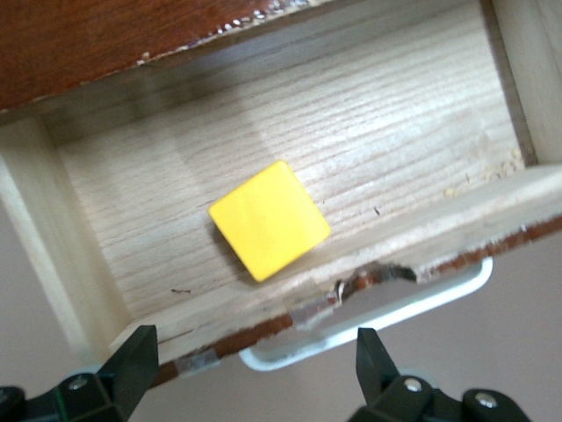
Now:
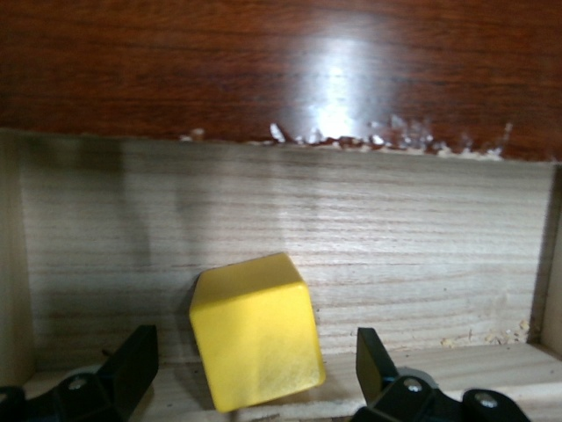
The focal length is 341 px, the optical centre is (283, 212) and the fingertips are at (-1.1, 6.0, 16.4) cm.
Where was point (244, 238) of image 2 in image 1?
[242, 166]
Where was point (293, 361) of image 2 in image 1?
[299, 223]
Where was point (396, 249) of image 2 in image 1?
[367, 129]
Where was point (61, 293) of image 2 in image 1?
[128, 255]
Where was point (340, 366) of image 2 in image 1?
[357, 237]
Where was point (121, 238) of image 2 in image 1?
[153, 199]
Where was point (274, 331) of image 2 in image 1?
[274, 203]
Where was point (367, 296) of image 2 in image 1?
[360, 177]
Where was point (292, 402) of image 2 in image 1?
[318, 264]
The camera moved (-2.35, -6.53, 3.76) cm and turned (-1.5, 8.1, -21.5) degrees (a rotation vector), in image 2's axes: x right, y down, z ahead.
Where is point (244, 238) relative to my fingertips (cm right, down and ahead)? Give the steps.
Same point in image 1: (242, 166)
Lens distortion: small
With the camera's turn undone = (242, 166) rotated by (1.5, -8.1, 21.5) degrees = (215, 135)
Parallax in y = 135 − 238 = -103 px
Pixels from centre = 135 − 212 = -77 px
Depth = (focal length × move down − pixels from centre × move ahead) ÷ parallax = (341 × (-6.53) − (-77) × 3.76) ÷ (-103) = (-2226.73 − (-289.52)) ÷ (-103) = -1937.21 ÷ (-103) = 18.8 cm
Right of the camera = (x − centre x) × depth ÷ focal length = (244 − 283) × 18.8 ÷ 341 = -2.2 cm
Down from the camera = (y − centre y) × depth ÷ focal length = (238 − 212) × 18.8 ÷ 341 = 1.4 cm
Offset = (right, down, depth) − fingertips = (-2.2, 1.4, 18.8) − (-1.1, 6.0, 16.4) = (-1.1, -4.6, 2.4) cm
Would the fingertips close on that exact spot? no
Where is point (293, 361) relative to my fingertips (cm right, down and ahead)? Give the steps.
Same point in image 1: (299, 223)
Lens distortion: small
With the camera's turn undone = (299, 223) rotated by (1.5, -8.1, 21.5) degrees = (248, 210)
Parallax in y = 210 − 361 = -151 px
Pixels from centre = 210 − 212 = -2 px
Depth = (focal length × move down − pixels from centre × move ahead) ÷ parallax = (341 × (-6.53) − (-2) × 3.76) ÷ (-151) = (-2226.73 − (-7.52)) ÷ (-151) = -2219.21 ÷ (-151) = 14.7 cm
Right of the camera = (x − centre x) × depth ÷ focal length = (293 − 283) × 14.7 ÷ 341 = 0.4 cm
Down from the camera = (y − centre y) × depth ÷ focal length = (361 − 212) × 14.7 ÷ 341 = 6.4 cm
Offset = (right, down, depth) − fingertips = (0.4, 6.4, 14.7) − (-1.1, 6.0, 16.4) = (1.5, 0.4, -1.7) cm
Would the fingertips close on that exact spot? yes
